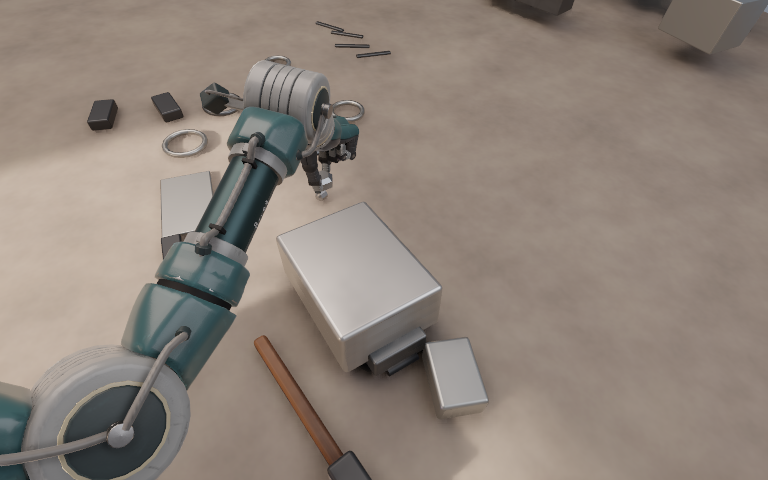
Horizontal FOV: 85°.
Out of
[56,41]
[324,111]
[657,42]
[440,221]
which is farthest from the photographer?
[657,42]

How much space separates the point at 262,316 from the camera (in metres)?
0.885

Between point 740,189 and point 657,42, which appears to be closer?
point 740,189

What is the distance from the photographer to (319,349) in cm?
84.2

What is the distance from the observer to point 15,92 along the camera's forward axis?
4.569 ft

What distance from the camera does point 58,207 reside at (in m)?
1.066

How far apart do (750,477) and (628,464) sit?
0.678 feet

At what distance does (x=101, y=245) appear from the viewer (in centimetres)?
99.2

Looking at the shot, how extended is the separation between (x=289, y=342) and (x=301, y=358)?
0.145 feet

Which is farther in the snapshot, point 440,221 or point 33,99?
point 33,99

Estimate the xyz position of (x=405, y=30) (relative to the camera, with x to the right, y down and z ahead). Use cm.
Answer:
(9.2, -90.1, 180.0)

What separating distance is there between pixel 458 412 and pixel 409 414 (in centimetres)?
9.0

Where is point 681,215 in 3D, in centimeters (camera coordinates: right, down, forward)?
(80.1, -6.6, 112.7)

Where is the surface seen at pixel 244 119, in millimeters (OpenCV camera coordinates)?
(-130, -112, 391)

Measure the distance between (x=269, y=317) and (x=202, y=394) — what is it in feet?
0.620

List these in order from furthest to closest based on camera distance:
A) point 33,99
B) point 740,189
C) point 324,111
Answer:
point 33,99 → point 740,189 → point 324,111

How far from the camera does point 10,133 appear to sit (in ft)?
4.108

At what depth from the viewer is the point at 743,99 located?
1.528m

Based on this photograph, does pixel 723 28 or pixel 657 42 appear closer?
pixel 723 28

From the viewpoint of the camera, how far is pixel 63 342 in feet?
2.731

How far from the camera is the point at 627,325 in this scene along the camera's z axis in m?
0.902

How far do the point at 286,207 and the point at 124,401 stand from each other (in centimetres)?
84.1

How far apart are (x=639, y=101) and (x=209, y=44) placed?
1.635 meters
